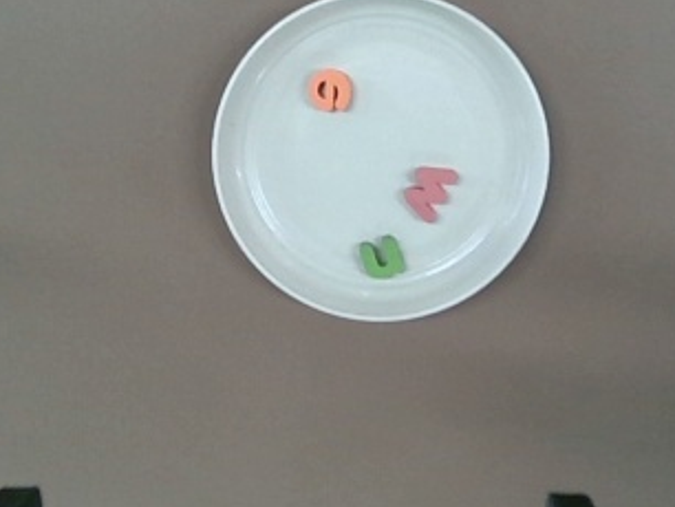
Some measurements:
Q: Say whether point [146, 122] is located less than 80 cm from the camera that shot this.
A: yes
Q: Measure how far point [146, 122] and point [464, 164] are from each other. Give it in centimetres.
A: 19.8 cm
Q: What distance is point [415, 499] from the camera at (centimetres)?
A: 58.5 cm
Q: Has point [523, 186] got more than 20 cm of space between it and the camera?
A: yes
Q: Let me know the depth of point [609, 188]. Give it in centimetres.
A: 51.7 cm
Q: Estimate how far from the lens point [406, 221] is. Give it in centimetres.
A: 52.7 cm
